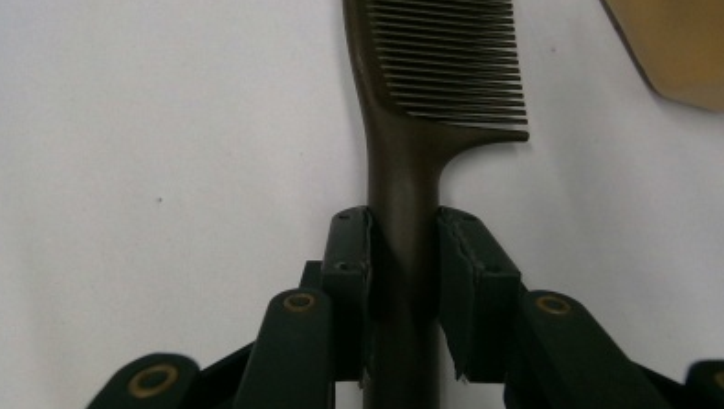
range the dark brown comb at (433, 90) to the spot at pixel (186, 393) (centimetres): 8
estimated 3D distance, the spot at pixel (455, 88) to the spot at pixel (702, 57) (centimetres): 7
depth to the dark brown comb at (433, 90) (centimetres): 9
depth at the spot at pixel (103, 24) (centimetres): 12
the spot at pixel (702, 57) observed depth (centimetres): 10
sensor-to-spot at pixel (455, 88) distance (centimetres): 9
